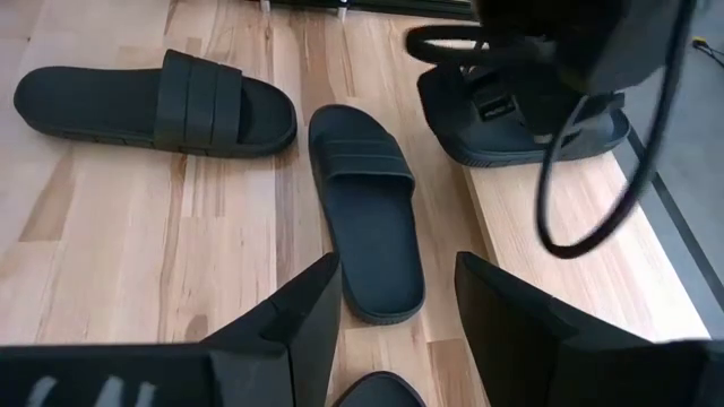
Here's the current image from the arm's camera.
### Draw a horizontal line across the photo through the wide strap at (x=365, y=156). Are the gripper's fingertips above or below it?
Below

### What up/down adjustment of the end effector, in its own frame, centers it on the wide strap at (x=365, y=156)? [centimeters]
Down 2.5 centimetres

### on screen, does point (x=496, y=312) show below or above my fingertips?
Below

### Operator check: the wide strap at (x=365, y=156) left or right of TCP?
Left

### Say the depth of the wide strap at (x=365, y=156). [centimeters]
35.0 centimetres

